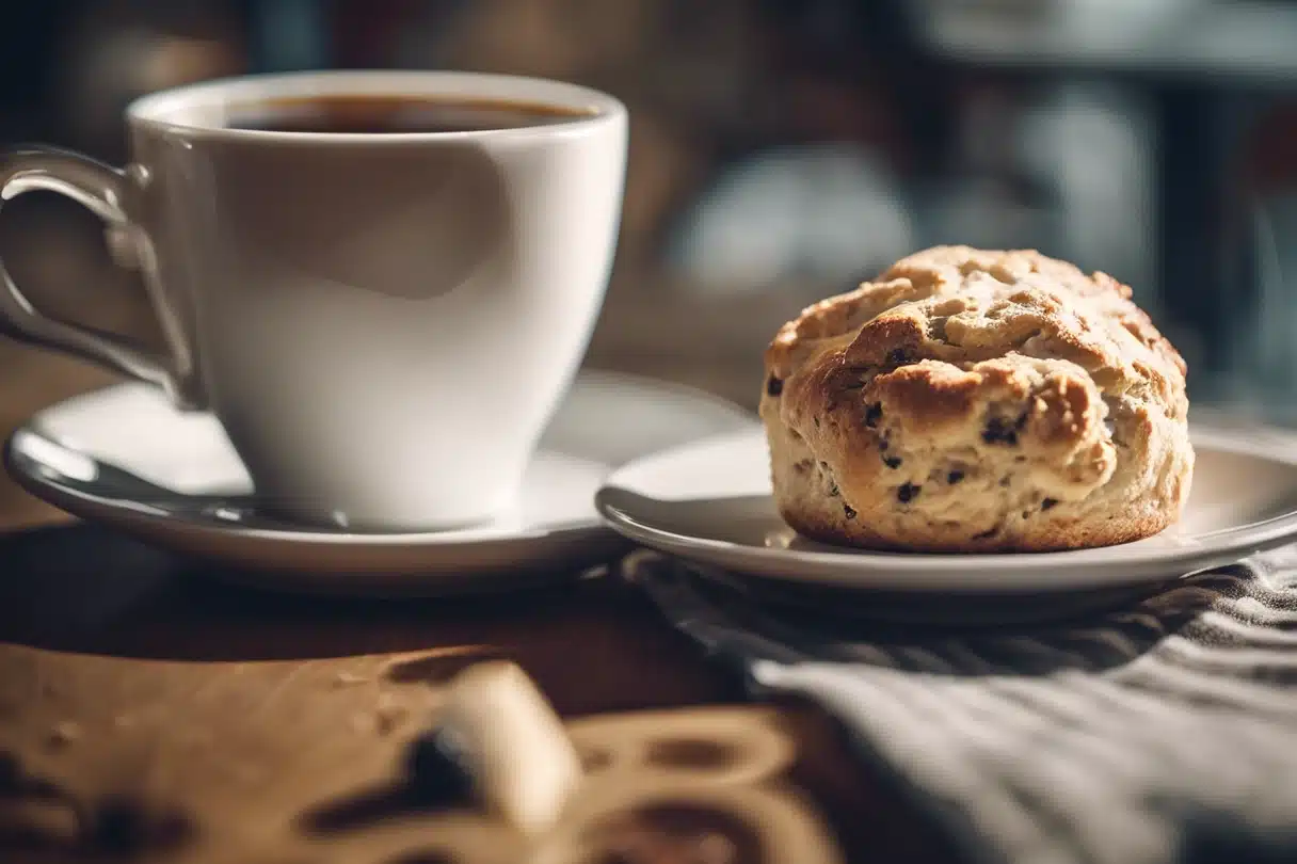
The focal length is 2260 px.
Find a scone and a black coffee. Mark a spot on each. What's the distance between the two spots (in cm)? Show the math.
Scone: pixel (976, 410), depth ≈ 32.7 cm
Black coffee: pixel (395, 114), depth ≈ 43.2 cm
Offset across the image ≈ 11.2 cm
Depth offset = 43.2 - 32.7 = 10.5 cm
Distance = sqrt(offset across the image^2 + depth offset^2) = sqrt(11.2^2 + 10.5^2) = 15.4 cm
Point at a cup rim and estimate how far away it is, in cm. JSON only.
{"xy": [379, 84], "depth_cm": 43.5}
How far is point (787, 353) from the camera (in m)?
0.360
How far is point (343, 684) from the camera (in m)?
0.327
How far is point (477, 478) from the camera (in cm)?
39.4
